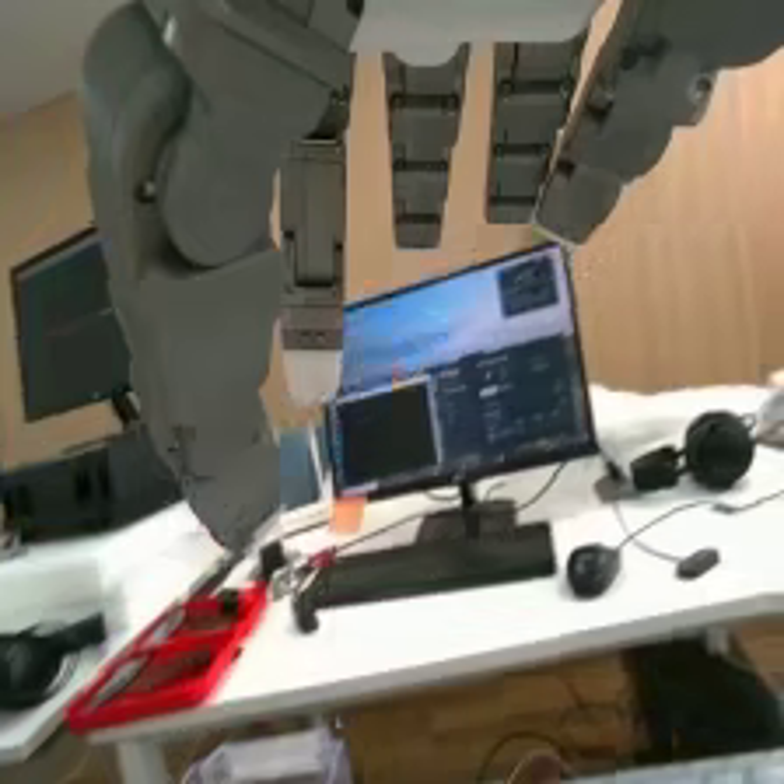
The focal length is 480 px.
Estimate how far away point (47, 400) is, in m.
1.274
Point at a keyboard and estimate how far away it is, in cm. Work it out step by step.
Position in the image: (526, 551)
Endpoints: (309, 588), (550, 548)
Apparent size = √((550 - 309)² + (588 - 548)²) = 244 px
Actual size ≈ 42.6 cm
Distance from the camera = focal length · actual size / apparent size = 480 · 42.6 / 244 = 83.8 cm
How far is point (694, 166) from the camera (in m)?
2.395
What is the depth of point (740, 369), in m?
2.394
